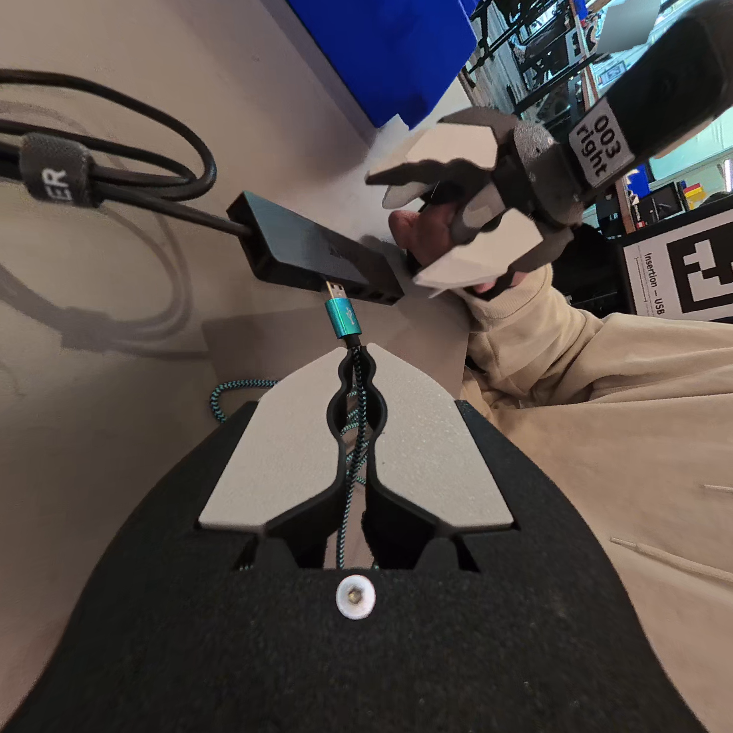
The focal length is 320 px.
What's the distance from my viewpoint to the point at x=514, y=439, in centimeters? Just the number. 42.9
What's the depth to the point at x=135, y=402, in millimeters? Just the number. 133
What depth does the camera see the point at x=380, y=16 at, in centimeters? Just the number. 24.5
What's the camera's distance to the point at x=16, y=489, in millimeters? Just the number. 105
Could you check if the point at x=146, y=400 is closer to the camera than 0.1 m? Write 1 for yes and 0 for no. 0
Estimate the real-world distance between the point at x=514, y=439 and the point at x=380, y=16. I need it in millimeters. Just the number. 442
